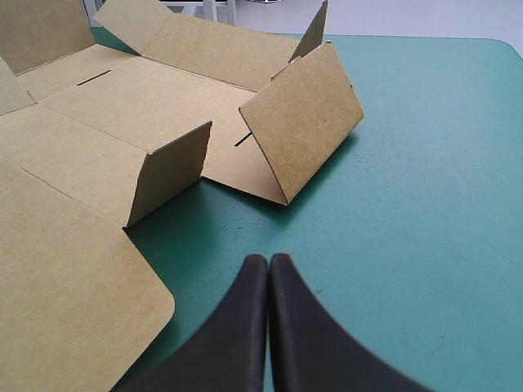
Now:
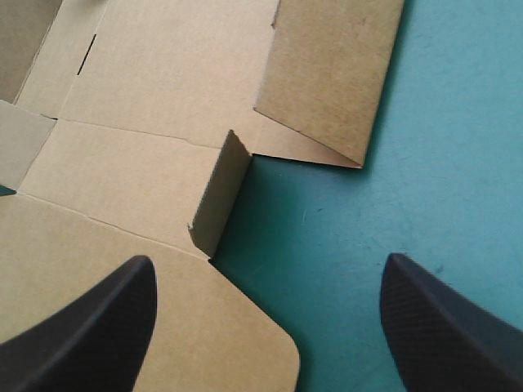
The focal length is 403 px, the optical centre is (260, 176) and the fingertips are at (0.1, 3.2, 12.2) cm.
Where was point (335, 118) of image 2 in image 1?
[285, 157]
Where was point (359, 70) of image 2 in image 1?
[310, 143]
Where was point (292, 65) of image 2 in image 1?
[274, 106]
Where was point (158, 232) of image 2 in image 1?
[85, 197]
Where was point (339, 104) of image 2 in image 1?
[291, 152]
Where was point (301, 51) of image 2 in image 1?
[282, 104]
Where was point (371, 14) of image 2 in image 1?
[330, 120]
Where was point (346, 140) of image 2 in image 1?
[286, 177]
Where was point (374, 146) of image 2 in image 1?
[299, 201]
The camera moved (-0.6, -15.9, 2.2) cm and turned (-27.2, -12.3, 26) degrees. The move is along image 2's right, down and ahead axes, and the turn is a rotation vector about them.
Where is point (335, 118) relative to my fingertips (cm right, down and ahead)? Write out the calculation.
Match in image 1: (285, 157)
Lens distortion: small
Without the rotation = (285, 157) rotated by (27.2, 12.3, -26) degrees = (321, -88)
Shift in y = -88 - 118 = -206 px
Pixels from centre = -88 - 176 = -264 px
Depth = (focal length · move down - pixels from centre · move ahead) / shift = (403 · (-15.9) - (-264) · 2.2) / (-206) = (-6407.7 - (-580.8)) / (-206) = -5826.9 / (-206) = 28.3 cm
Right of the camera = (x - centre x) · depth / focal length = (335 - 260) · 28.3 / 403 = 5.3 cm
Down from the camera = (y - centre y) · depth / focal length = (118 - 176) · 28.3 / 403 = -4.1 cm
From the fingertips = (right, down, depth) - fingertips = (5.3, -4.1, 28.3) - (0.1, 3.2, 12.2) = (5.2, -7.3, 16.1) cm
Between the fingers? no
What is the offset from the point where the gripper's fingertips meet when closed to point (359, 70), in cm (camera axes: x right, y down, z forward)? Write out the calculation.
Match in image 1: (310, 143)
Lens distortion: small
Without the rotation = (310, 143) rotated by (27.2, 12.3, -26) degrees = (343, -124)
Shift in y = -124 - 70 = -194 px
Pixels from centre = -124 - 176 = -300 px
Depth = (focal length · move down - pixels from centre · move ahead) / shift = (403 · (-15.9) - (-300) · 2.2) / (-194) = (-6407.7 - (-660)) / (-194) = -5747.7 / (-194) = 29.6 cm
Right of the camera = (x - centre x) · depth / focal length = (359 - 260) · 29.6 / 403 = 7.3 cm
Down from the camera = (y - centre y) · depth / focal length = (70 - 176) · 29.6 / 403 = -7.8 cm
From the fingertips = (right, down, depth) - fingertips = (7.3, -7.8, 29.6) - (0.1, 3.2, 12.2) = (7.2, -11.0, 17.4) cm
Between the fingers? no
